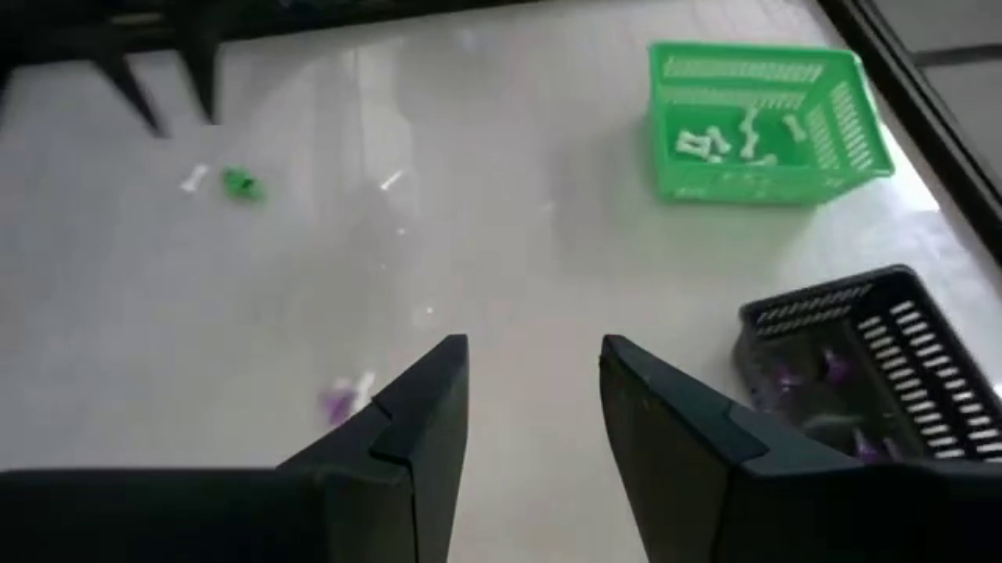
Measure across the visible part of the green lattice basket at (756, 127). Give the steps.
Actual size ≈ 11.5 cm
Edges: (771, 46), (771, 202)
Size in the image = 202 − 46 = 156 px
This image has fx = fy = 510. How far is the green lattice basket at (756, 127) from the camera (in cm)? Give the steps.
Depth = focal length × actual size / size in the image = 510 × 11.5 / 156 = 37.6 cm
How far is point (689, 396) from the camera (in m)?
0.078
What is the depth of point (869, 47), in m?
0.434
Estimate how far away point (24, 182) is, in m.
0.380
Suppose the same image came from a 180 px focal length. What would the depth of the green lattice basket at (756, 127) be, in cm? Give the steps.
Depth = focal length × actual size / size in the image = 180 × 11.5 / 156 = 13.3 cm
